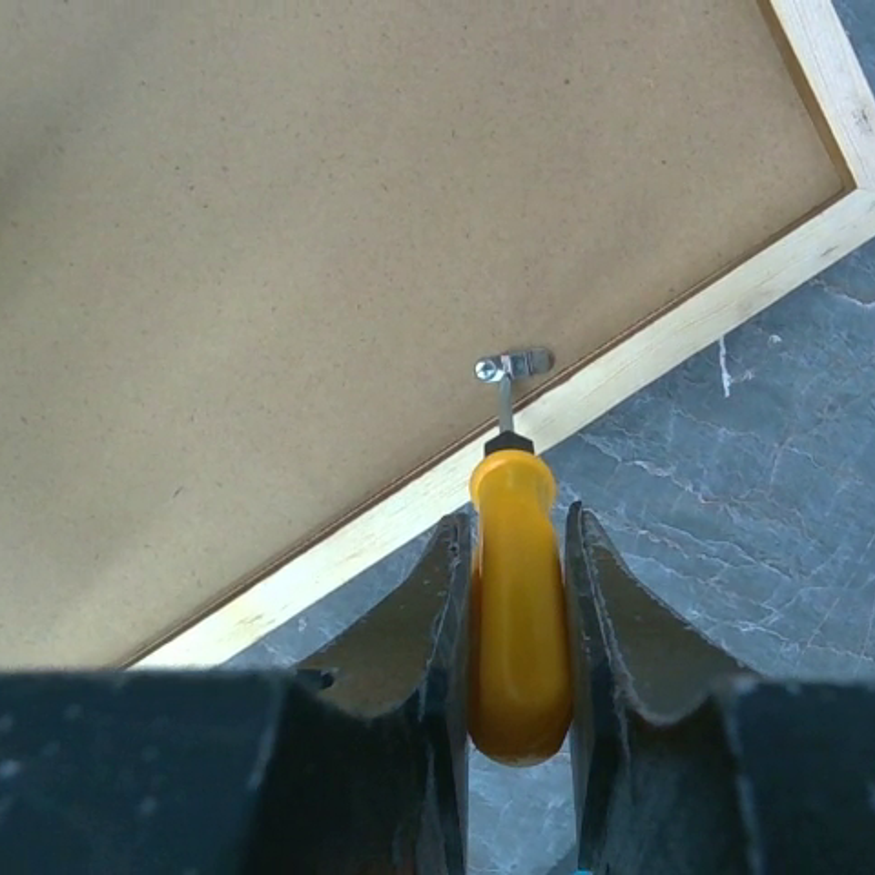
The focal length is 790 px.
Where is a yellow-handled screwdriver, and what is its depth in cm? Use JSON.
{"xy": [513, 551], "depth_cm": 11.8}
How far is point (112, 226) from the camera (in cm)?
21.3
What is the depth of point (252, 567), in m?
0.244
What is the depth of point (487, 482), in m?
0.146
